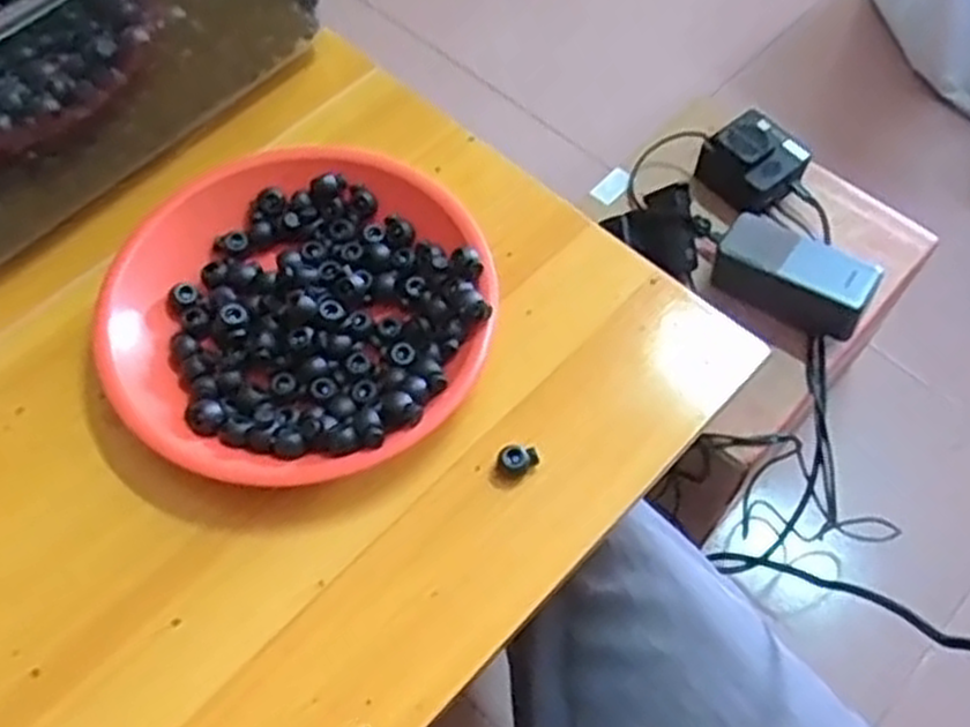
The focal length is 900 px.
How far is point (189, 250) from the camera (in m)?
0.450
